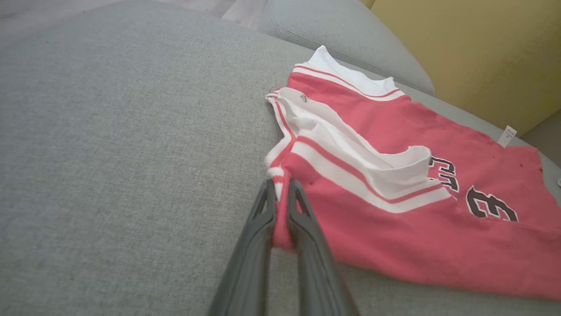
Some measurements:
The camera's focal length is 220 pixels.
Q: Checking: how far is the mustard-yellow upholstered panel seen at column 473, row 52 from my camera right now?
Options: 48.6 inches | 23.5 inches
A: 23.5 inches
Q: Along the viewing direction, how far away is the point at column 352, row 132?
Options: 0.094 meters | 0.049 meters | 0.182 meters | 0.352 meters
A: 0.182 meters
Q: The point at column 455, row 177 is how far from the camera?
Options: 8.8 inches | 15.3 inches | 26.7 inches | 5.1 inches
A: 8.8 inches
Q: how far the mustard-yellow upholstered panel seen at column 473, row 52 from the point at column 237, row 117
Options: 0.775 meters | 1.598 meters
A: 0.775 meters
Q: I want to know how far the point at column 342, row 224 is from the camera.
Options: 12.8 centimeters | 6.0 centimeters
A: 12.8 centimeters
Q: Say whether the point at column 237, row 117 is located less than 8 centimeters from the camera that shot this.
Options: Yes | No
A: No
